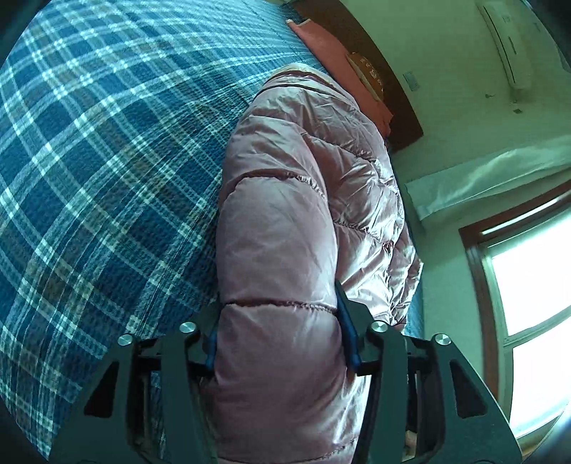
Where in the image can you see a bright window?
(528,286)

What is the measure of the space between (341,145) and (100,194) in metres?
0.16

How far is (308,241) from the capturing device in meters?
0.10

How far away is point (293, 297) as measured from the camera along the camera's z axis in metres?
0.09

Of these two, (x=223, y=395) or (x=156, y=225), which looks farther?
(x=156, y=225)

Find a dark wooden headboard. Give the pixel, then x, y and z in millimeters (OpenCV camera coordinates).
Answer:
(385, 75), at (793, -1234, 1263)

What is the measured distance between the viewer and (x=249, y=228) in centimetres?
9.9

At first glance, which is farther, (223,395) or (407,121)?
(407,121)

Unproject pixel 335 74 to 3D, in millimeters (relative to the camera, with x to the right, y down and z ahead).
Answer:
(273, -861, 944)

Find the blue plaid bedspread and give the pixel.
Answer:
(106, 161)

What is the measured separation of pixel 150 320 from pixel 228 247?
63 millimetres

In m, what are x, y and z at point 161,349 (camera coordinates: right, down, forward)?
(-0.045, 0.042, 0.061)

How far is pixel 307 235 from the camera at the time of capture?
0.10m

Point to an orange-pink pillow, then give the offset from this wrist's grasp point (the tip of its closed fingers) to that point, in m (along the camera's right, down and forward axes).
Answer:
[343,61], offset (0.341, -1.044, 0.839)

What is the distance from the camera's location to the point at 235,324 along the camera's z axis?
3.13 inches

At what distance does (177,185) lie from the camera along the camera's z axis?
5.27 inches

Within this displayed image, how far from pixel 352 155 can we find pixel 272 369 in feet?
0.45

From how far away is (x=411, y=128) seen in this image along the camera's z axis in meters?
1.56

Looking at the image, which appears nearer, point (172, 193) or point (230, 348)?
point (230, 348)

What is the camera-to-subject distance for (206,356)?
65 mm

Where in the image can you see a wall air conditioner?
(503,46)

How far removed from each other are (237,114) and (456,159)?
1.80 meters
